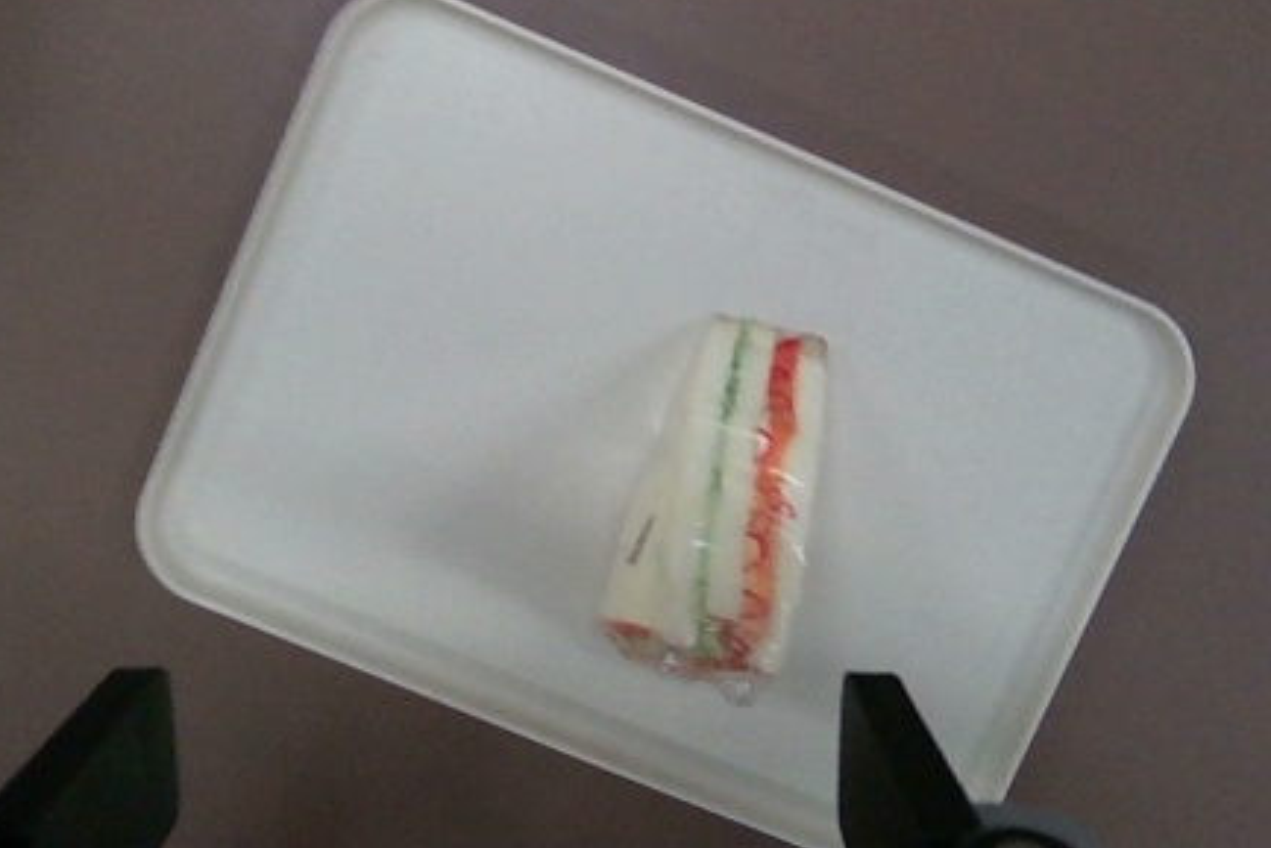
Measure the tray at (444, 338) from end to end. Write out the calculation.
True size ≈ 38.1 cm
Edges: (235, 262), (1082, 633)
Size in the image = √((1082 − 235)² + (633 − 262)²) = 925 px
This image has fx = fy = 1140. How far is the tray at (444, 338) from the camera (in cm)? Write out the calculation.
Depth = focal length × true size ÷ size in the image = 1140 × 38.1 ÷ 925 = 47.0 cm
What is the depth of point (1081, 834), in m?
0.48
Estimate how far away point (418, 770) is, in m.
0.48
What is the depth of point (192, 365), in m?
0.46
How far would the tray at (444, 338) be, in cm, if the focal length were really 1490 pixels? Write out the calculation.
Depth = focal length × true size ÷ size in the image = 1490 × 38.1 ÷ 925 = 61.4 cm
